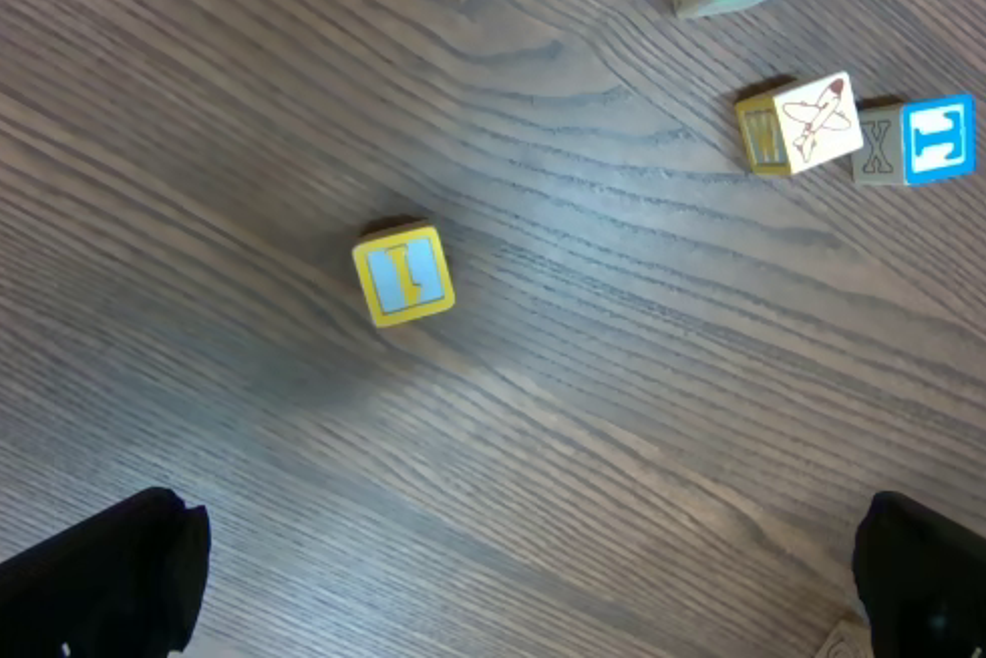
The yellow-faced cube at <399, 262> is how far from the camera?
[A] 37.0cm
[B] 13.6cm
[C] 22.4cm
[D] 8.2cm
[C] 22.4cm
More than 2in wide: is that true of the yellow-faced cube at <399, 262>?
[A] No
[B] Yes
[A] No
